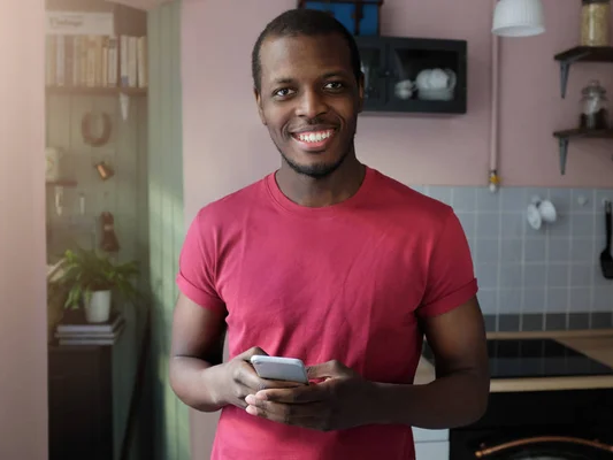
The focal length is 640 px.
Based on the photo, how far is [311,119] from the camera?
3.31 feet

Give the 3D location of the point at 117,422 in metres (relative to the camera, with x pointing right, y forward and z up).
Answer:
(-0.97, 3.33, -0.99)

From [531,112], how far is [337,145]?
5.43 feet

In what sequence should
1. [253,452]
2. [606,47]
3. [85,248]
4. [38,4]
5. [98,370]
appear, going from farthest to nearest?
1. [85,248]
2. [98,370]
3. [606,47]
4. [38,4]
5. [253,452]

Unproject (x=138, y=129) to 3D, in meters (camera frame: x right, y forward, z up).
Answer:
(-0.86, 3.31, 0.51)

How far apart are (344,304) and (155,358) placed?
2.38 m

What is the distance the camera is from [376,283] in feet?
3.39

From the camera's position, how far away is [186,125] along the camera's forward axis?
2.33 meters

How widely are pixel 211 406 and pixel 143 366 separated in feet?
7.23

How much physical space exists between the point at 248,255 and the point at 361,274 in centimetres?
19

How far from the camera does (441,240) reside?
1053 millimetres

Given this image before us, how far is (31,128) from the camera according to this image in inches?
71.6

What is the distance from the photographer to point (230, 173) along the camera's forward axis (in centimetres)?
234

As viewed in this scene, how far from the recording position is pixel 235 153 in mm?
2344

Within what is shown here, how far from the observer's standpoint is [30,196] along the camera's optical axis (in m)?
1.83

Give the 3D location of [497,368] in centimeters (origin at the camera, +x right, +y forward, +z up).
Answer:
(59, 199, -43)

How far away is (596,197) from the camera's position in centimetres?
248

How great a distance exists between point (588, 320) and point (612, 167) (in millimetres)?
602

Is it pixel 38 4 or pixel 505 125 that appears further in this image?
pixel 505 125

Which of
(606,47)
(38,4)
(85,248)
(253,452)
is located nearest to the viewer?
(253,452)

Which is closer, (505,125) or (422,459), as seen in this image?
(422,459)

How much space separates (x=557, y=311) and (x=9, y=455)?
6.36ft

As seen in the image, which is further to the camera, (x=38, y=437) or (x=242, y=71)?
(x=242, y=71)
